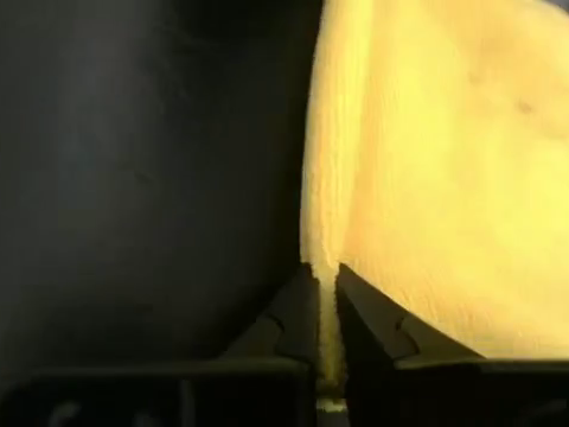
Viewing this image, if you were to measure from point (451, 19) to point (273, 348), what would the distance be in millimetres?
167

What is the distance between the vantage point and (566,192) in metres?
0.170

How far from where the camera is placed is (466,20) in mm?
170

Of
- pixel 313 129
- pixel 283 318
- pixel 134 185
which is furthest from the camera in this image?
pixel 313 129

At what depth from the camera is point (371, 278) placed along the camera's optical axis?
0.123m

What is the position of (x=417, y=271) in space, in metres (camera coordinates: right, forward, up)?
(0.046, 0.133, -0.020)

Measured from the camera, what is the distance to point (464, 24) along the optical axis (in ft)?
0.555

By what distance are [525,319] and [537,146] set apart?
79 millimetres

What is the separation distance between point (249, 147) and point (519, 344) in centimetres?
12.1

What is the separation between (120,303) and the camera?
0.089 metres

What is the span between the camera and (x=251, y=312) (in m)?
0.102

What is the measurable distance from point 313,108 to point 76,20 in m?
0.073

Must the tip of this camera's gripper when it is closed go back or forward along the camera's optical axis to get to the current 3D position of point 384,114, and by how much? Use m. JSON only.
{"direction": "forward", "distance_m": 0.033}

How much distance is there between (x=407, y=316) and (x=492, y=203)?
10.3 cm

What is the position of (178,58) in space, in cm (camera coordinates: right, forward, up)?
(-3.2, 11.6, 4.7)

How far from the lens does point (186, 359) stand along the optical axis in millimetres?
92

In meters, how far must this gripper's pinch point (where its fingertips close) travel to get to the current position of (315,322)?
0.033

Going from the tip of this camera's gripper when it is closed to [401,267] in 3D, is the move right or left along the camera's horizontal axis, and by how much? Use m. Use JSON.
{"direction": "right", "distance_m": 0.028}

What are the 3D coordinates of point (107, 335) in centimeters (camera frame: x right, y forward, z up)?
(-4.0, 8.6, -2.7)

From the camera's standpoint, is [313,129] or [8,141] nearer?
[8,141]

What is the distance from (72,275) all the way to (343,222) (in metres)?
0.076

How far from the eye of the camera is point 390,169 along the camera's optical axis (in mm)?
138

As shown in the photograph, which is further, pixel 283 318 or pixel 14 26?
pixel 14 26

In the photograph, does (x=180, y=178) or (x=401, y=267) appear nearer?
(x=180, y=178)

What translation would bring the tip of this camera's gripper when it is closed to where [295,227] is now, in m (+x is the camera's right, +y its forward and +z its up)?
(-0.008, 0.007, 0.016)

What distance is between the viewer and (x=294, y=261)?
0.369 ft

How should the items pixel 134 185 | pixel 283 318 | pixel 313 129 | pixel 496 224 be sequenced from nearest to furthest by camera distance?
1. pixel 283 318
2. pixel 134 185
3. pixel 313 129
4. pixel 496 224
